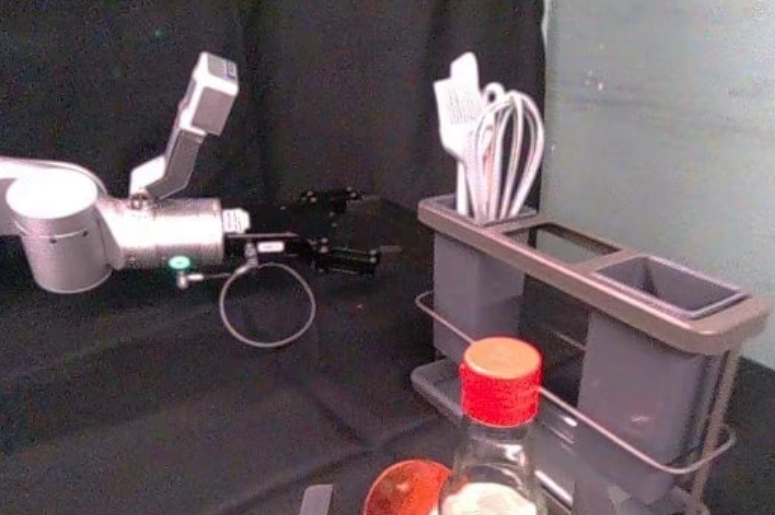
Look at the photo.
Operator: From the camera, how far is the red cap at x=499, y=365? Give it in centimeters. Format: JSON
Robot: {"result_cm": 21.9}
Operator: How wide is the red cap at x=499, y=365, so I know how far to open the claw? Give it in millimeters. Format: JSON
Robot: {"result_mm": 28}
